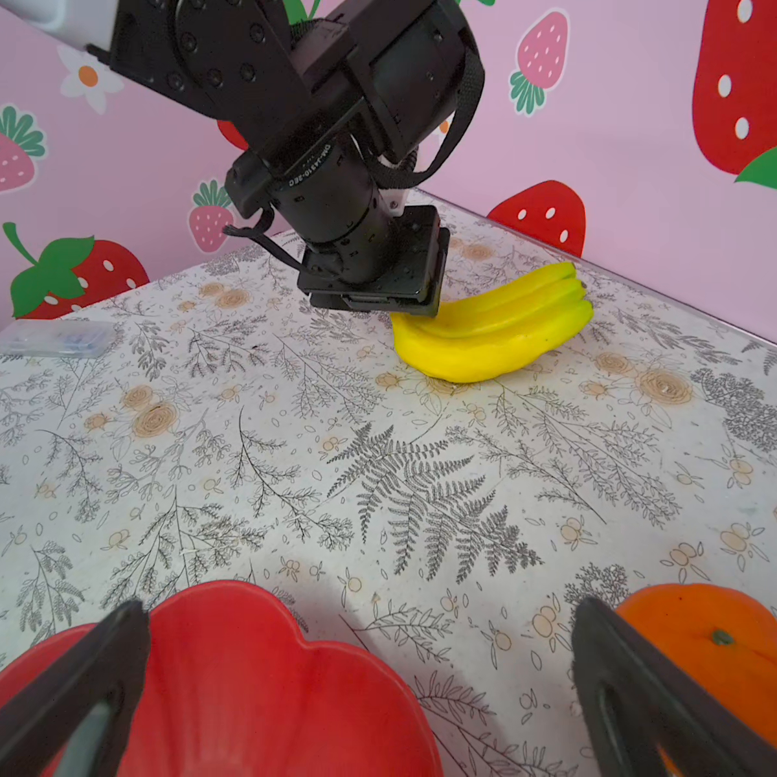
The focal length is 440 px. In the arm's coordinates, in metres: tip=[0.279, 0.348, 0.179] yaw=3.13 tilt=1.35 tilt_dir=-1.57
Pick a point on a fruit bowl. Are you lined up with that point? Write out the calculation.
Fruit bowl: at (231, 659)
Going straight down, the gripper lands: below the picture
Offset right in the picture ≈ -0.072 m
Offset up in the picture ≈ 0.043 m
Picture right, in the arm's axes = (cos(yaw), sin(yaw)) = (cos(3.13), sin(3.13)) = (-1.000, 0.012)
Picture up, in the arm's axes = (-sin(yaw), cos(yaw)) = (-0.012, -1.000)
Move = offset right × picture right + offset up × picture up = -0.072 × (-1.000, 0.012) + 0.043 × (-0.012, -1.000) = (0.071, -0.044) m
New position = tip + move = (0.279, 0.348) + (0.071, -0.044) = (0.350, 0.304) m
Distance to move = √(0.071² + (-0.044)²) = 0.084 m
Lined up (within 0.02 m)? 0.084 ≥ 0.02, so no
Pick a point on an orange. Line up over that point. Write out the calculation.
Orange: at (722, 653)
Going straight down, the gripper lands: below the picture
Offset right in the picture ≈ 0.138 m
Offset up in the picture ≈ 0.026 m
Picture right, in the arm's axes = (cos(yaw), sin(yaw)) = (cos(3.13), sin(3.13)) = (-1.000, 0.012)
Picture up, in the arm's axes = (-sin(yaw), cos(yaw)) = (-0.012, -1.000)
Move = offset right × picture right + offset up × picture up = 0.138 × (-1.000, 0.012) + 0.026 × (-0.012, -1.000) = (-0.138, -0.024) m
New position = tip + move = (0.279, 0.348) + (-0.138, -0.024) = (0.141, 0.324) m
Distance to move = √((-0.138)² + (-0.024)²) = 0.140 m
Lined up to begin with (within 0.02 m)? 0.140 ≥ 0.02, so no
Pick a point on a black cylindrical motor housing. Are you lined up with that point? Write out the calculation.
Black cylindrical motor housing: at (327, 185)
Going straight down, the gripper lands: below the picture
Offset right in the picture ≈ -0.012 m
Offset up in the picture ≈ 0.189 m
Picture right, in the arm's axes = (cos(yaw), sin(yaw)) = (cos(3.13), sin(3.13)) = (-1.000, 0.012)
Picture up, in the arm's axes = (-sin(yaw), cos(yaw)) = (-0.012, -1.000)
Move = offset right × picture right + offset up × picture up = -0.012 × (-1.000, 0.012) + 0.189 × (-0.012, -1.000) = (0.010, -0.189) m
New position = tip + move = (0.279, 0.348) + (0.010, -0.189) = (0.289, 0.159) m
Distance to move = √(0.010² + (-0.189)²) = 0.189 m
Lined up (within 0.02 m)? 0.189 ≥ 0.02, so no
